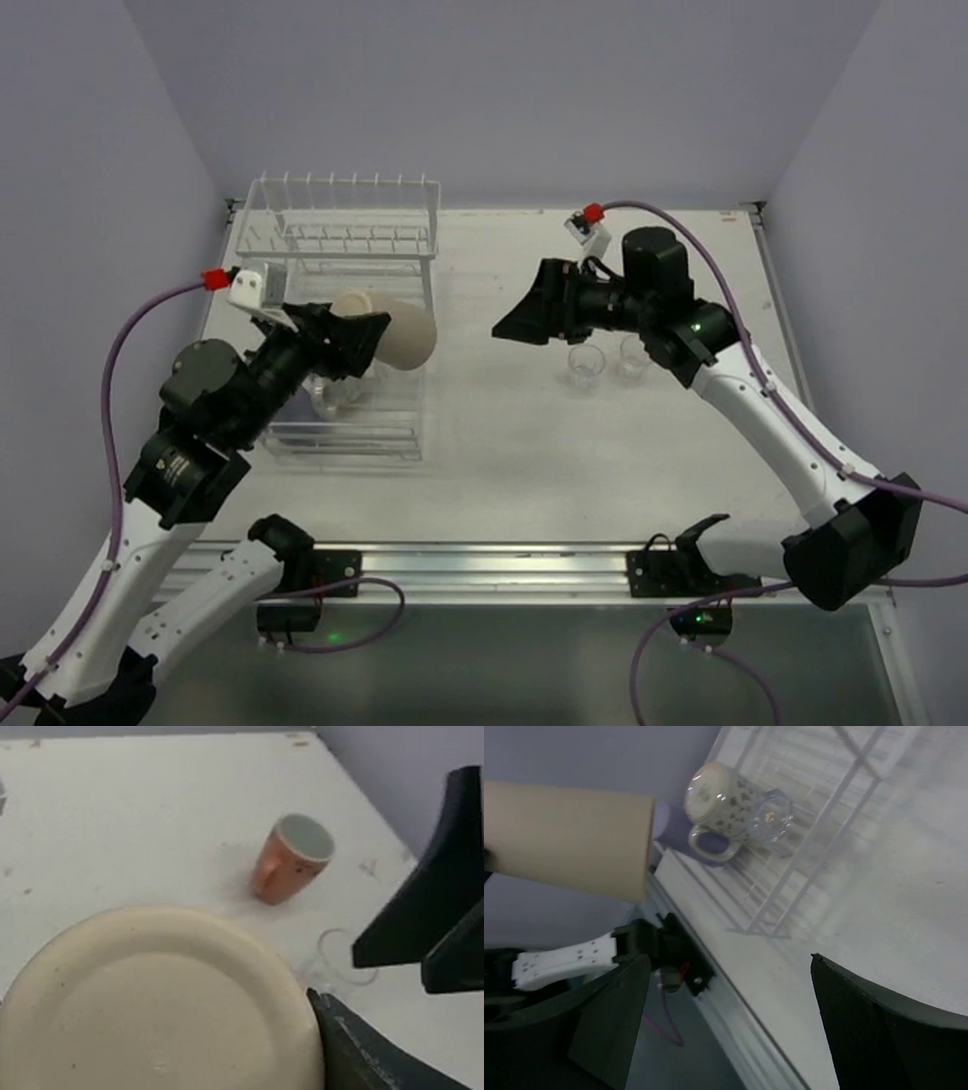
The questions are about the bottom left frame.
How much jaw opening does the salmon-pink mug near <290, 857> require? A rough figure will do. Use a full sentence.
Answer:
The breadth of the salmon-pink mug near <290, 857> is about 6 centimetres.
longest dimension the salmon-pink mug near <290, 857>
A rough figure will do. Use a full sentence.
Answer:
Tip to tip, the salmon-pink mug near <290, 857> measures about 10 centimetres.
